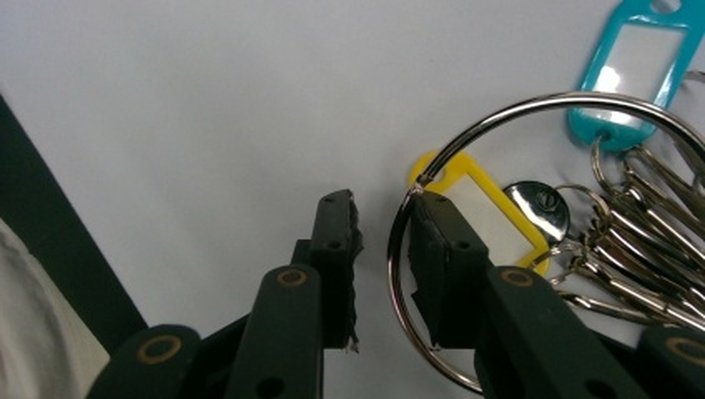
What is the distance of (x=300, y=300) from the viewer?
0.062m

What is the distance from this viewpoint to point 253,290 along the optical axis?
12.1 centimetres

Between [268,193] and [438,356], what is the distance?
74mm

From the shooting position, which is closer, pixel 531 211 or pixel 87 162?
pixel 531 211

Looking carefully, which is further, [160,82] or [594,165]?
[160,82]

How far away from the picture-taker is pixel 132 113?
0.124 meters

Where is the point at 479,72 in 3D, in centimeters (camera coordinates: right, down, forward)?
(3.9, -3.9, 11.0)

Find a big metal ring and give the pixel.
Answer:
(484, 122)

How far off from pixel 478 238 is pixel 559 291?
0.165ft

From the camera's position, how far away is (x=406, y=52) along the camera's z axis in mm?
113

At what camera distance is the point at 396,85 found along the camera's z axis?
113 millimetres

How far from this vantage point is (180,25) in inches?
4.79

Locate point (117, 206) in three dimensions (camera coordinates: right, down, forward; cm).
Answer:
(-8.2, 0.3, 12.6)

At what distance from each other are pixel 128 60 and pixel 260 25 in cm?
4.8

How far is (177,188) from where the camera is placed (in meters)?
0.123

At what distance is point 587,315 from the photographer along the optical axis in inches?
4.12

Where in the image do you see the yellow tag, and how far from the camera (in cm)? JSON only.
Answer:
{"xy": [501, 206], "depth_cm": 10.3}

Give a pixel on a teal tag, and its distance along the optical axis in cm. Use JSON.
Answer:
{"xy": [624, 75], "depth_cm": 10.0}

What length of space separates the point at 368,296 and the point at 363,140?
0.050 m
